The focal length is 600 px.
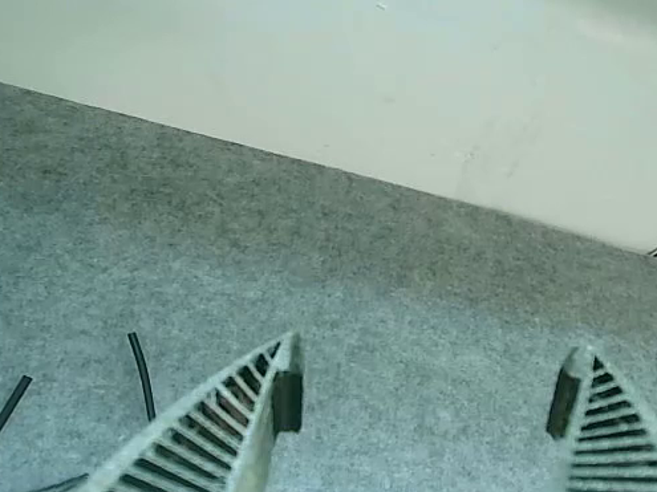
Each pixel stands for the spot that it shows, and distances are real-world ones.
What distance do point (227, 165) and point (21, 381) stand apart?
200 mm

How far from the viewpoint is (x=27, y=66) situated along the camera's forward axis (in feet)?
1.39

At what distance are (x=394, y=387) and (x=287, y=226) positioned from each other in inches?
5.47

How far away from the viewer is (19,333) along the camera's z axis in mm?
359

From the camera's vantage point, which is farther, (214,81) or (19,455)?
(214,81)

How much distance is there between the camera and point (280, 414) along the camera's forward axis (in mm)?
116

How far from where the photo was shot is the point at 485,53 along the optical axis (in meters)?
0.38

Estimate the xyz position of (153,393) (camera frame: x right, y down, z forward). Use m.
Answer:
(-0.104, 0.087, 0.360)

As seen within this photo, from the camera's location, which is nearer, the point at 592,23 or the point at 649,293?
the point at 592,23

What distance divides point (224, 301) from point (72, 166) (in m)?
0.14

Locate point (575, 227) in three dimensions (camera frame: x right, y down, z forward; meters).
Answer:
(0.211, -0.016, 0.505)

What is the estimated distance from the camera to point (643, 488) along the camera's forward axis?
83mm

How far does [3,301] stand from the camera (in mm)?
366

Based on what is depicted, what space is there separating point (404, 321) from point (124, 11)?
275 millimetres

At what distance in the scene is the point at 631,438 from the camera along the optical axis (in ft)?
0.30

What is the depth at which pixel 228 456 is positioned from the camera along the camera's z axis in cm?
9.5

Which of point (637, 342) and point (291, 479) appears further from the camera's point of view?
point (637, 342)

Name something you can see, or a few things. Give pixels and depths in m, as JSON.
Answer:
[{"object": "pale wall", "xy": [304, 45], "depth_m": 0.387}]
